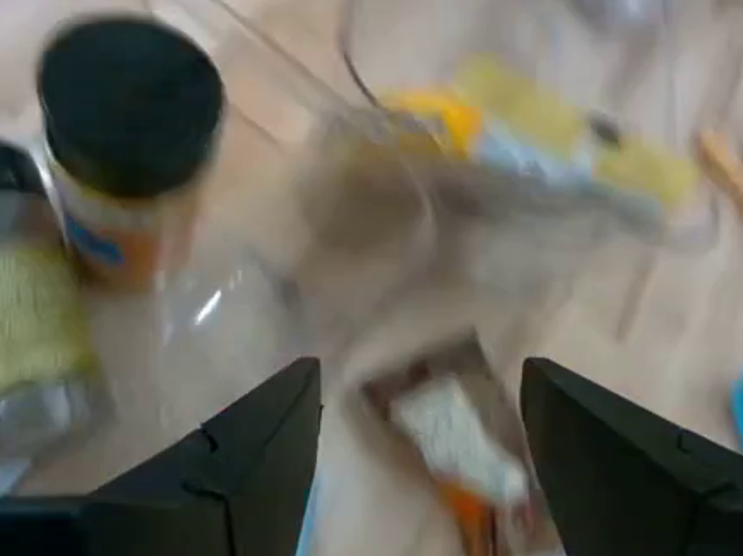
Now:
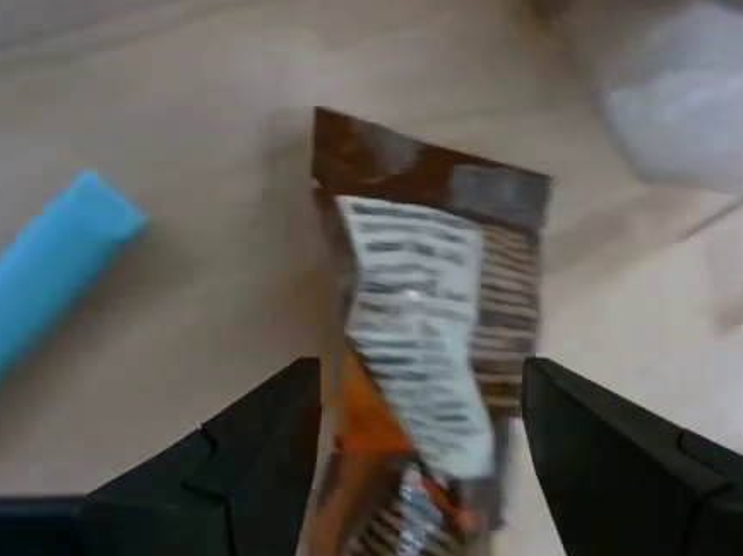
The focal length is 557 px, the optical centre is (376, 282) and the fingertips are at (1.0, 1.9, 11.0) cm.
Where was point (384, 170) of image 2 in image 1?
[400, 384]
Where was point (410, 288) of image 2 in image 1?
[440, 422]
